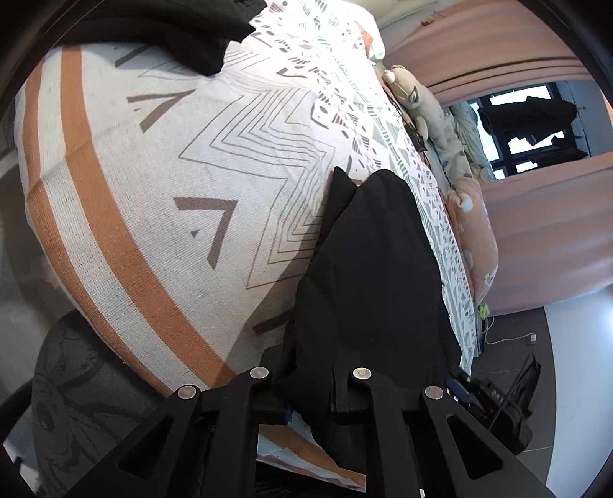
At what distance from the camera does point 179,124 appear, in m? 0.100 metres
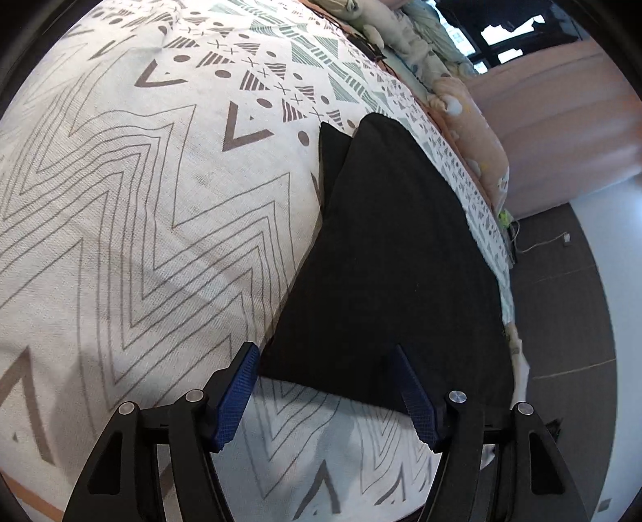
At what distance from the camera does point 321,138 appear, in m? 0.205 metres
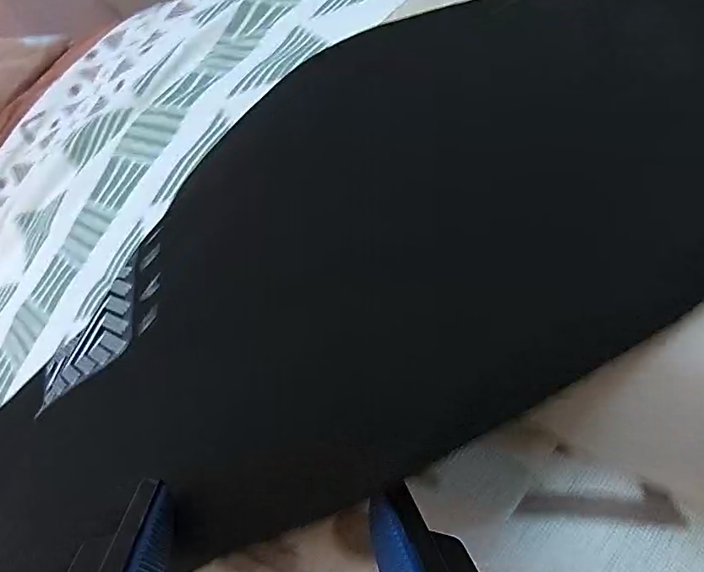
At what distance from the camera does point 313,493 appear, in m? 0.119 metres
